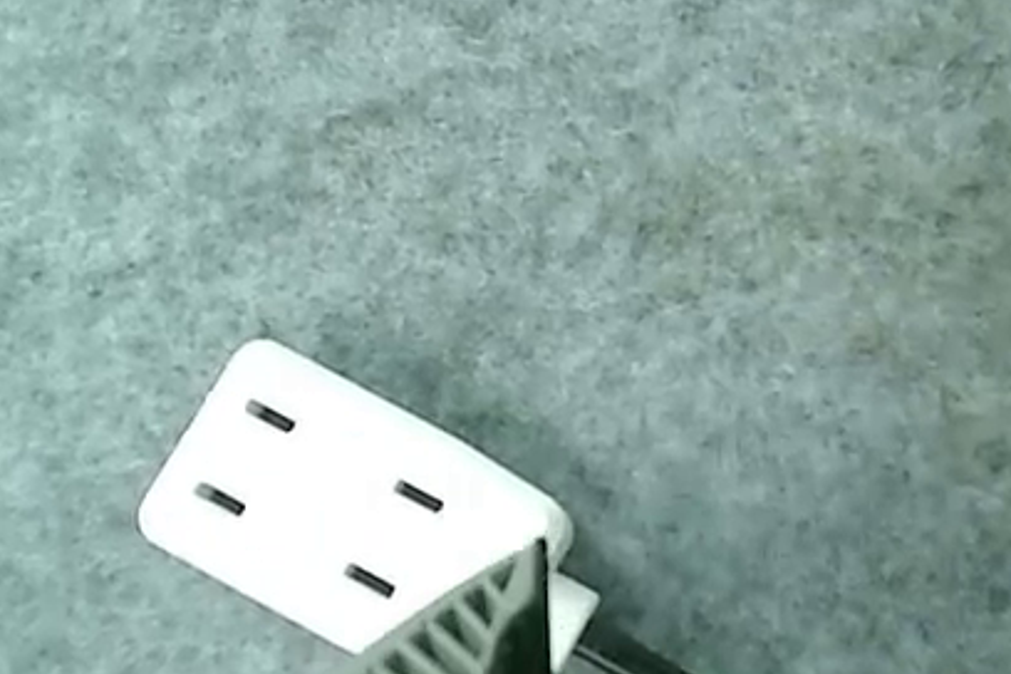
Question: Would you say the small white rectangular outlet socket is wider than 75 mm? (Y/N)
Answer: N

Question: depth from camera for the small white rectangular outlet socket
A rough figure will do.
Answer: about 120 mm

